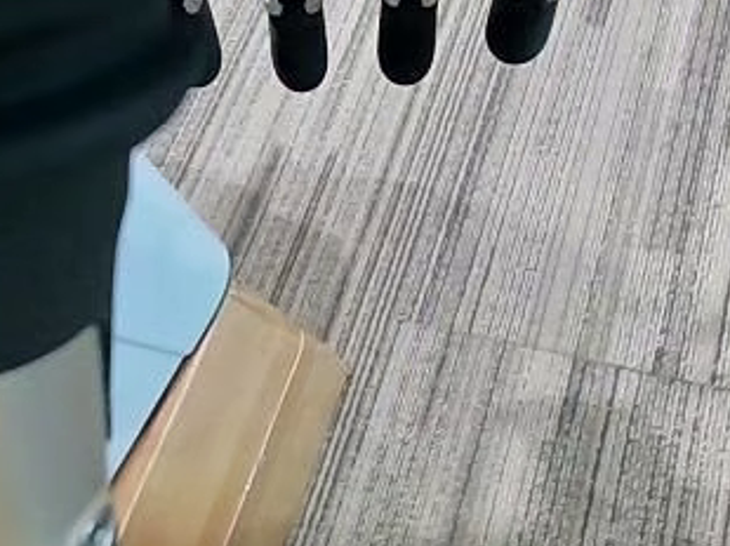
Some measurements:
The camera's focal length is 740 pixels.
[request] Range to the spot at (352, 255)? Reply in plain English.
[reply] From where the picture was taken, the spot at (352, 255) is about 0.664 m away.
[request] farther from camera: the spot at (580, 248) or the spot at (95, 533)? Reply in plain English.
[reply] From the camera's viewpoint, the farther of the spot at (580, 248) and the spot at (95, 533) is the spot at (580, 248).
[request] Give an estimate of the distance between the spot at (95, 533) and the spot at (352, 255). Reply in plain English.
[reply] The actual distance between the spot at (95, 533) and the spot at (352, 255) is close to 0.577 m.
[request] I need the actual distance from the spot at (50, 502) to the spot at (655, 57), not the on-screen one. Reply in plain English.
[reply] From the spot at (50, 502) to the spot at (655, 57) it is 0.652 m.
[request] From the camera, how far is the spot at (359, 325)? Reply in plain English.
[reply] From where the picture was taken, the spot at (359, 325) is about 0.635 m away.
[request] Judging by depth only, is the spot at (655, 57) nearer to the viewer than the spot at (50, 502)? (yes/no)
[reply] no
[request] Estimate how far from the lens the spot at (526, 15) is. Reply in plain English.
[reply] The spot at (526, 15) has a depth from the camera of 0.165 m.
